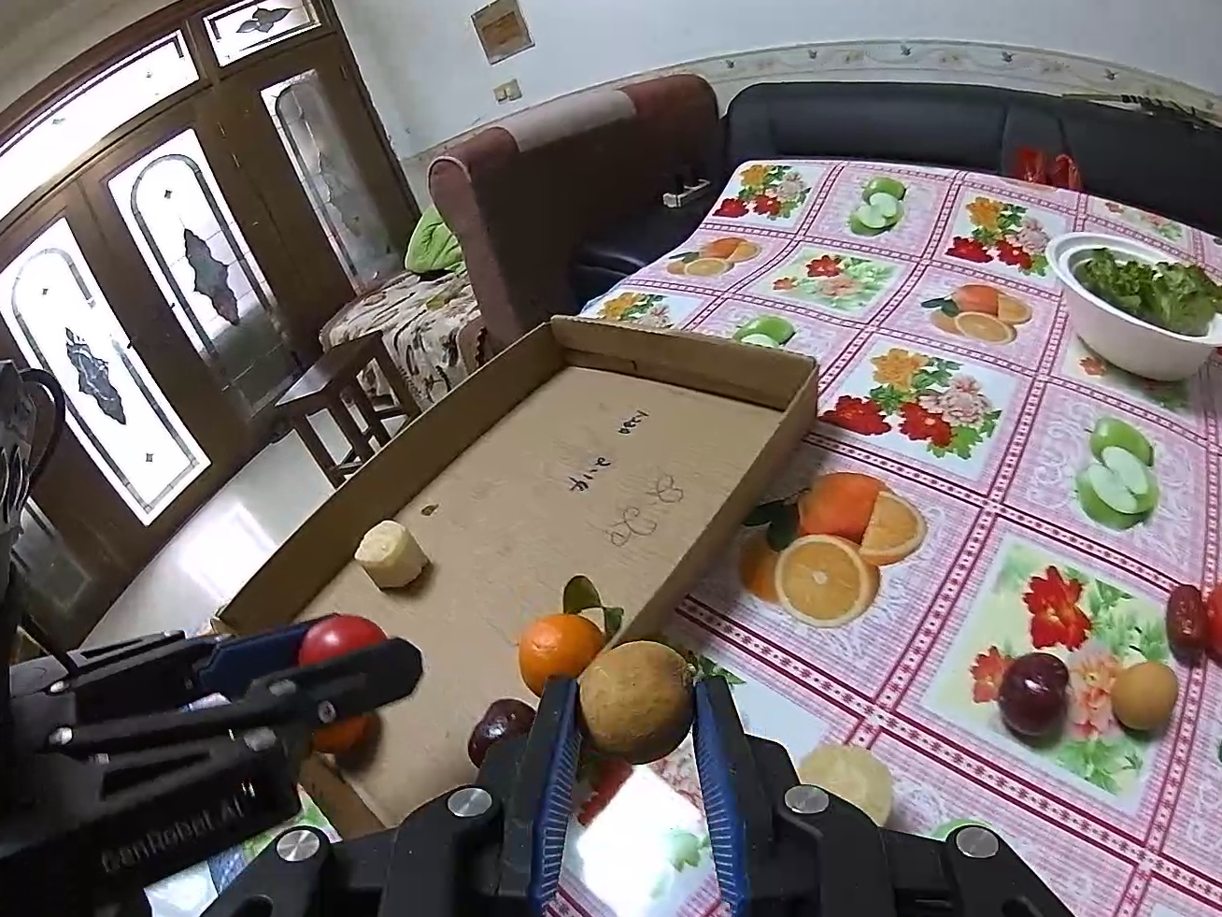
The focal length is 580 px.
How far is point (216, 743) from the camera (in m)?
0.09
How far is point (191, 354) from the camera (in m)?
2.14
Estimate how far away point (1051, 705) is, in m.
0.15
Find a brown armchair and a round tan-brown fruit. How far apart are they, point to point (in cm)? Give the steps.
Brown armchair: pixel (580, 173), depth ≈ 126.0 cm
Round tan-brown fruit: pixel (636, 712), depth ≈ 10.8 cm
Offset across the image ≈ 99.8 cm
Depth offset = 126.0 - 10.8 = 115.2 cm
Distance = sqrt(offset across the image^2 + depth offset^2) = sqrt(99.8^2 + 115.2^2) = 152.4 cm
